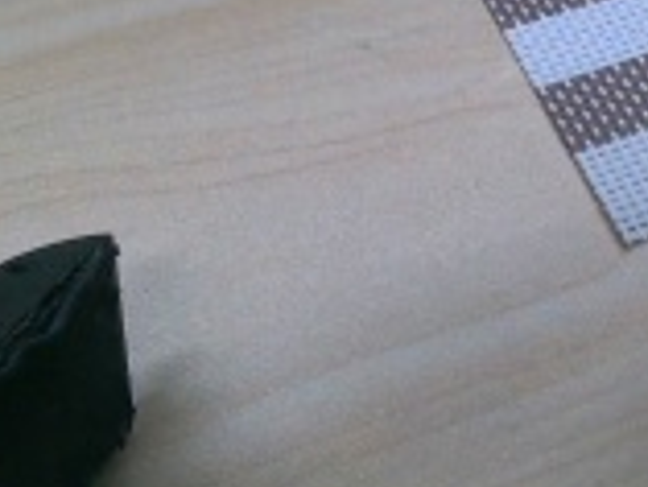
Q1. please estimate depth for the spot at pixel (105, 352)
A1. 0.087 m

Q2. distance from camera to the spot at pixel (208, 299)?
A2. 0.113 m

Q3. How far off is the spot at pixel (555, 208) from whoever took this picture?
A3. 0.115 m

